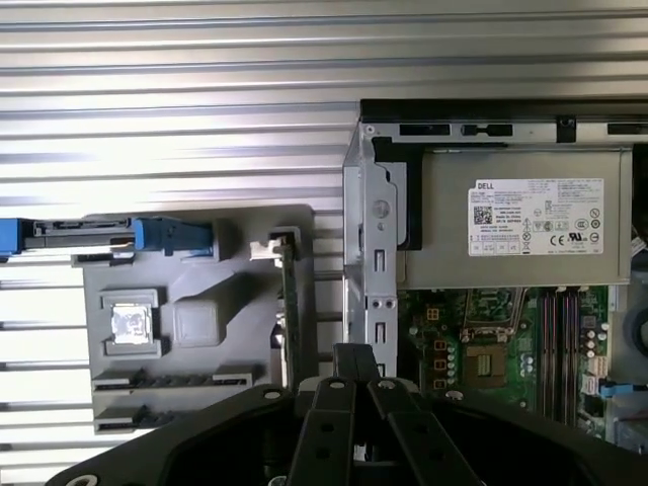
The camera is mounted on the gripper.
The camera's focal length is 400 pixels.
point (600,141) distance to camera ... 21.3 cm.
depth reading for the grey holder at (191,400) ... 37.1 cm.
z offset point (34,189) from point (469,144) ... 16.0 cm.
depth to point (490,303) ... 37.0 cm.
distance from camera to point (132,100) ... 37.1 cm.
